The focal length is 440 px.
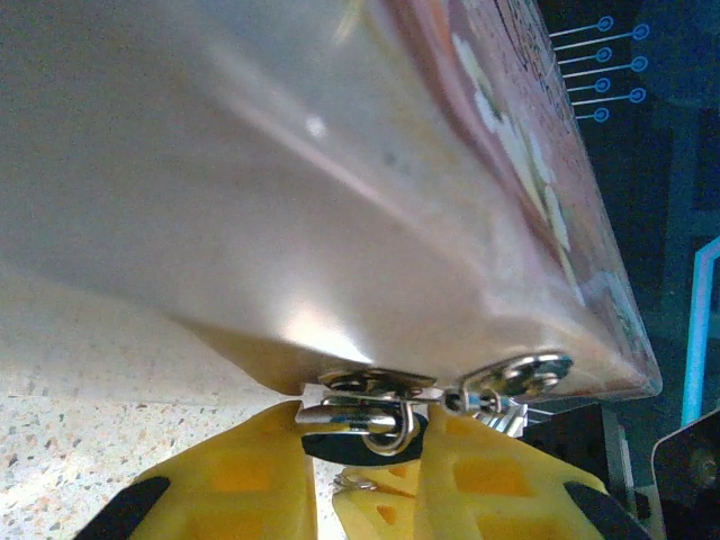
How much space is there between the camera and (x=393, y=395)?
0.08m

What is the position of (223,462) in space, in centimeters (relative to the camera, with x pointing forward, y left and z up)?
(6.9, 2.2, -3.1)

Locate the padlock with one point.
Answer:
(354, 442)

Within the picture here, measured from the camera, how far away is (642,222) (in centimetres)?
55.7

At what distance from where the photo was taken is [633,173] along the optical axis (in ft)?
1.82

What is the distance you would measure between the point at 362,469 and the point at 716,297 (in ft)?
1.91

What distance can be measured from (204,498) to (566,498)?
0.05m

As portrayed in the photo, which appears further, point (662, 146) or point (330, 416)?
point (662, 146)

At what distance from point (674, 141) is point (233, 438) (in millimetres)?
634

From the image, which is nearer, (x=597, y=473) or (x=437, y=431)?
(x=437, y=431)

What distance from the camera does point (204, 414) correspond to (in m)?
0.18

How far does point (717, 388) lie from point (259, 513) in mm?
675

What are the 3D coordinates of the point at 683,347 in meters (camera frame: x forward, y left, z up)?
(0.553, -0.413, -0.099)

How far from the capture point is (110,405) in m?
0.15

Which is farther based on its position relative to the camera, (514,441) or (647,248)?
(647,248)

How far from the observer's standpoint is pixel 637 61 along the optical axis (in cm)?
53.4

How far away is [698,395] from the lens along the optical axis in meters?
0.55

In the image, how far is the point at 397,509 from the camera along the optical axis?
0.13 metres
